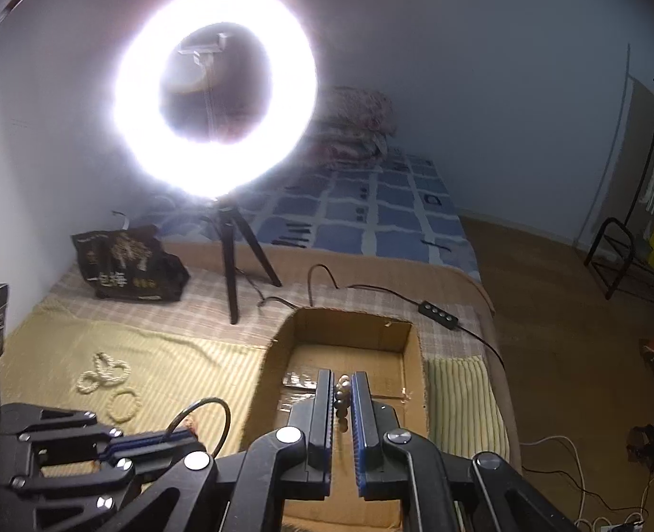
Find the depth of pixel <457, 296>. 509 mm
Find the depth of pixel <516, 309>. 978 mm
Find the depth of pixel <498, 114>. 1225 mm
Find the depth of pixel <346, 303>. 480 mm
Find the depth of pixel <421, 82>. 1235 mm
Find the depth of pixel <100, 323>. 414 mm
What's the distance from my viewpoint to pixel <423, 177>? 1141 mm
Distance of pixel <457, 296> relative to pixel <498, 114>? 1322 mm
